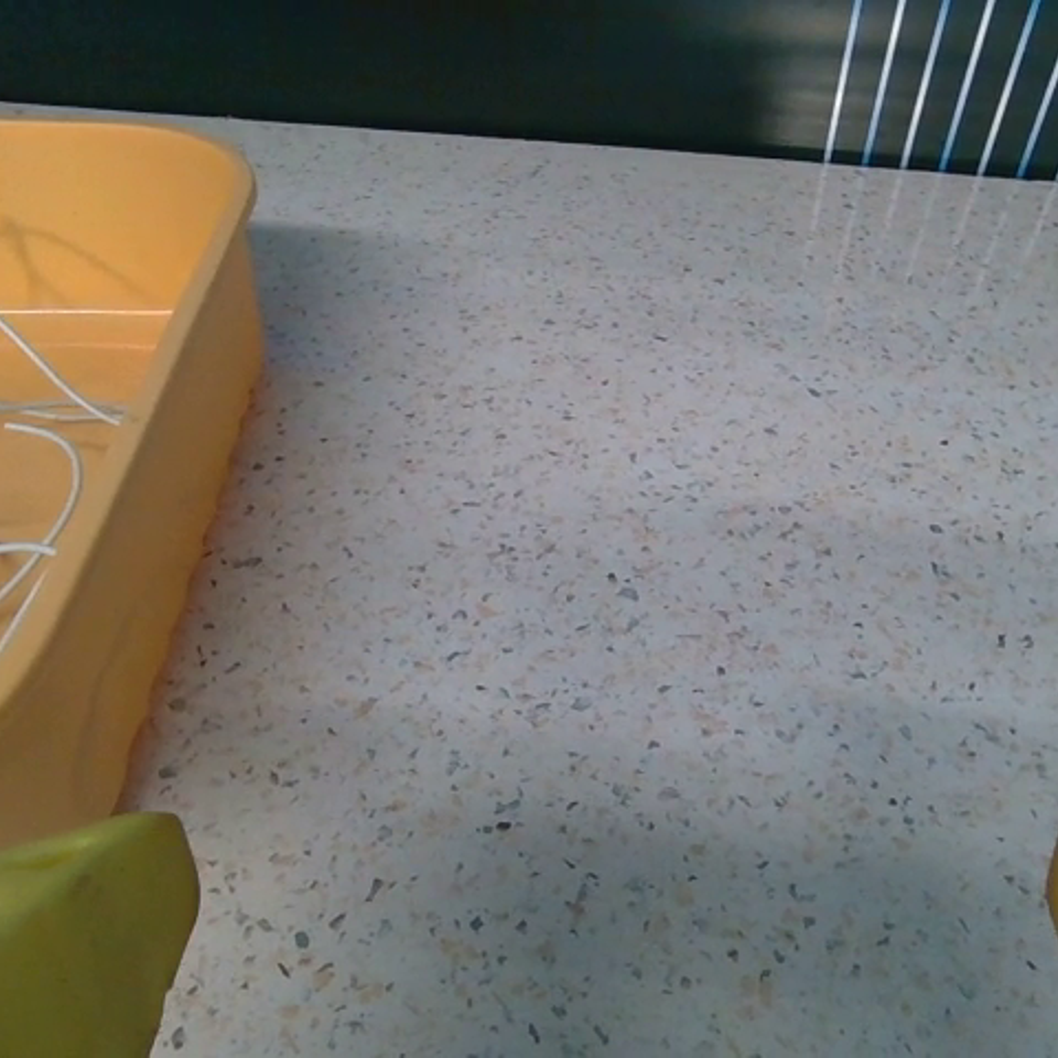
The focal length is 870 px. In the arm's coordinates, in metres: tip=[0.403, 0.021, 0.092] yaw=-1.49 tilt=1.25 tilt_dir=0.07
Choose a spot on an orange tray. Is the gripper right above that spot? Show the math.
Orange tray: at (164, 441)
Where the gripper would land: below the image
Gap right in the image ≈ -0.092 m
Gap up in the image ≈ 0.099 m
Image right, in the arm's axes = (cos(yaw), sin(yaw)) = (cos(-1.49), sin(-1.49)) = (0.081, -0.997)
Image up, in the arm's axes = (-sin(yaw), cos(yaw)) = (0.997, 0.081)
Move = gap right × image right + gap up × image up = -0.092 × (0.081, -0.997) + 0.099 × (0.997, 0.081) = (0.091, 0.100) m
Goal = tip + move = (0.403, 0.021) + (0.091, 0.100) = (0.494, 0.121) m
Distance to move = √(0.091² + 0.100²) = 0.135 m
Lined up (within 0.02 m)? 0.135 ≥ 0.02, so no
